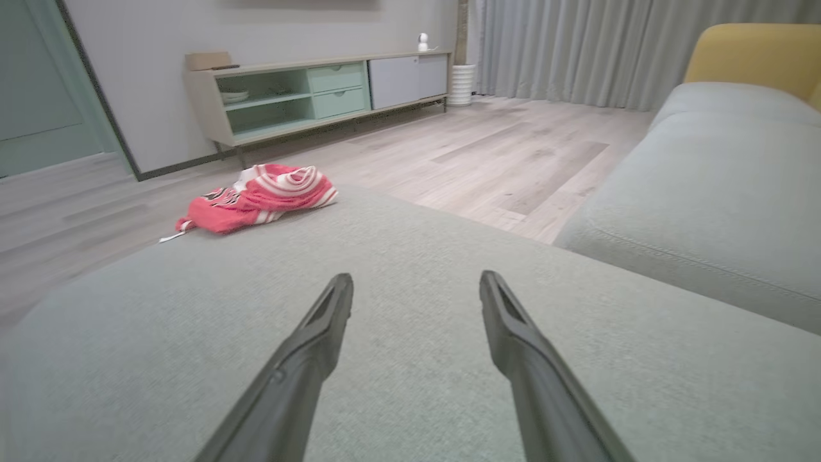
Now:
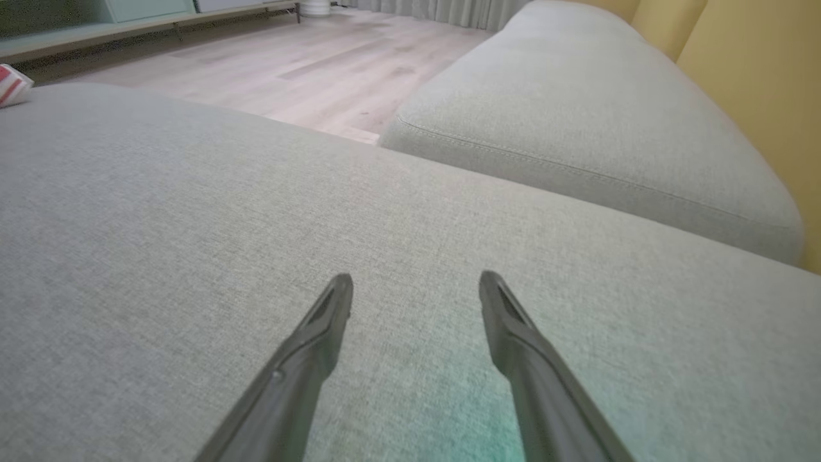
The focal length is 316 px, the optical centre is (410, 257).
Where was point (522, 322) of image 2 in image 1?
on the gripper
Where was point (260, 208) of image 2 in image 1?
[549, 321]
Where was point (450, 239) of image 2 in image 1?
[714, 369]
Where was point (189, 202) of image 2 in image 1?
hidden
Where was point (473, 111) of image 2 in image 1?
[668, 224]
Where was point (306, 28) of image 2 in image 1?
[452, 116]
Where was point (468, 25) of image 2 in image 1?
[605, 105]
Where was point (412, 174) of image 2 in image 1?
[649, 297]
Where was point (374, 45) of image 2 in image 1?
[513, 129]
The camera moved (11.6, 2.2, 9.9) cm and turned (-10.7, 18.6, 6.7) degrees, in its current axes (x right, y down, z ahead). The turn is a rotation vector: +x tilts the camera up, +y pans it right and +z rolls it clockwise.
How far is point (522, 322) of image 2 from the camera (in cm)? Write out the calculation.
Same point in image 1: it moves with the camera, so can't triangulate
Depth by eye ≈ 8.4 cm
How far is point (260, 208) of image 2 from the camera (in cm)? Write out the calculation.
Same point in image 1: (549, 321)
Lens distortion: small
Corrected for the turn = (549, 321) rotated by (10.7, -18.6, -6.7) degrees = (440, 249)
Shift in x = 440 - 260 = 180 px
Pixels from centre = 440 - 410 = 30 px
Depth = (focal length · move right - pixels from centre · move ahead) / shift = (316 · 11.6 - 30 · 9.9) / 180 = (3665.6 - 297) / 180 = 3368.6 / 180 = 18.7 cm
